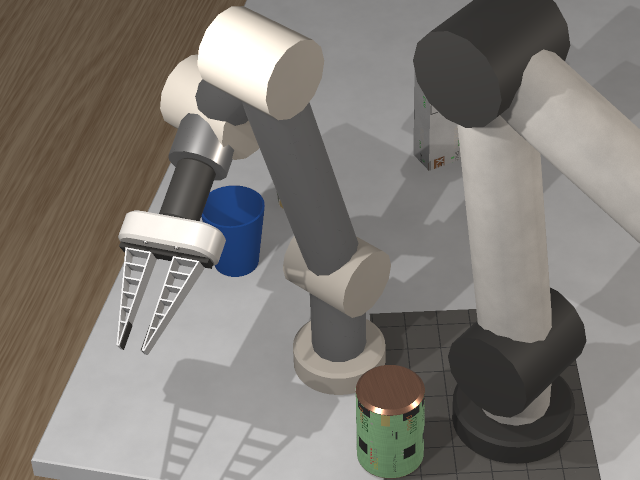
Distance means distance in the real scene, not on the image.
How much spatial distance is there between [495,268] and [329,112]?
2.224ft

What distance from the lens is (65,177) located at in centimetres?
360.7

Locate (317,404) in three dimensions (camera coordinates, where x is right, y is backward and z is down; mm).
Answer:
(-3, -1952, 189)

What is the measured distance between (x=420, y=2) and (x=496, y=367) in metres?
0.91

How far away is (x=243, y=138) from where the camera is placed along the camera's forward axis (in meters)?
1.74

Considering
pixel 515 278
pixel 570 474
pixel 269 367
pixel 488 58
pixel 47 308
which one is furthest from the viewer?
pixel 47 308

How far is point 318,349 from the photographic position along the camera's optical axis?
1.95 meters

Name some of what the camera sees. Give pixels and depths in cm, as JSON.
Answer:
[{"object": "can", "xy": [390, 421], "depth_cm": 179.9}]

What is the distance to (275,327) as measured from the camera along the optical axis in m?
2.05

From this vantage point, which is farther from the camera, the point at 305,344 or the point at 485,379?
the point at 305,344

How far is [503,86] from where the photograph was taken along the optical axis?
5.152 ft

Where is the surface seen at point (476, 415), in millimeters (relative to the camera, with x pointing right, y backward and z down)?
(173, -1885, 194)

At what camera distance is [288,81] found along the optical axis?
62.58 inches

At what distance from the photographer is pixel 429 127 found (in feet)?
7.26

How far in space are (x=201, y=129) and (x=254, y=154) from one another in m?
0.58

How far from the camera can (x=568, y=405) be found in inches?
74.49

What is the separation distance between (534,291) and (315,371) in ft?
1.01

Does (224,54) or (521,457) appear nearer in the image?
(224,54)
